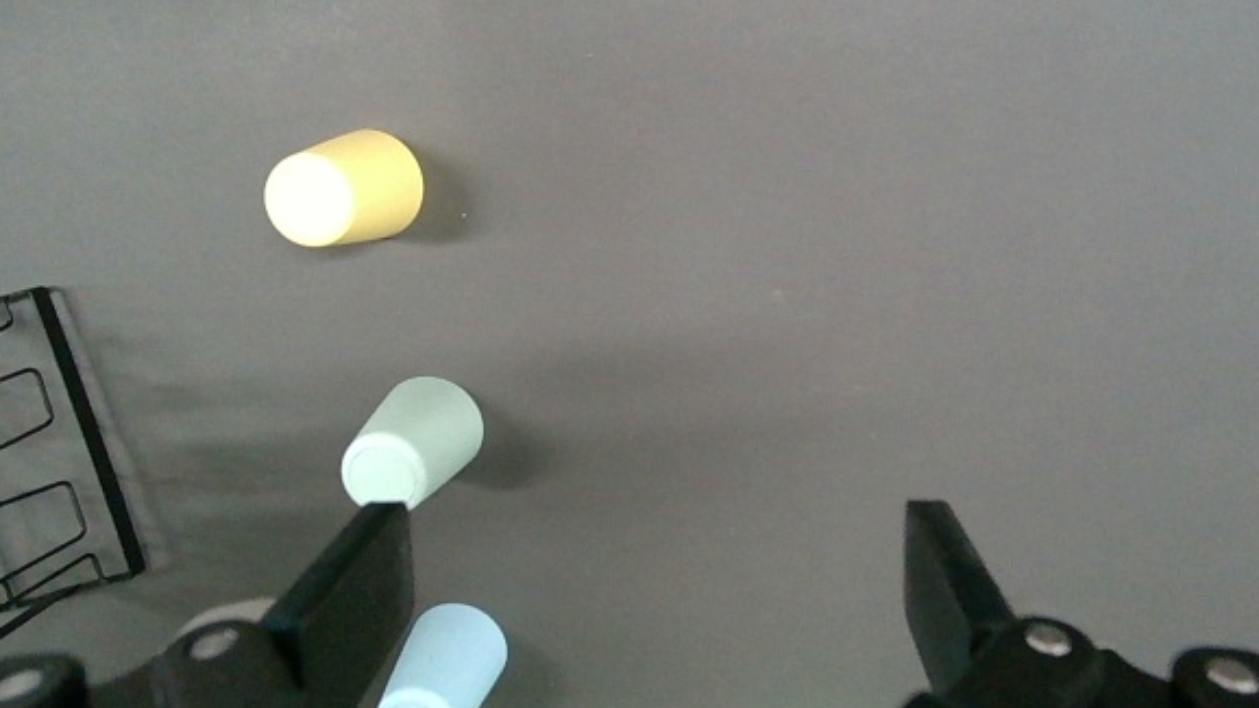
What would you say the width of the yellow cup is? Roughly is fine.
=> 66mm
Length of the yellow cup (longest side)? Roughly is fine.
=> 102mm
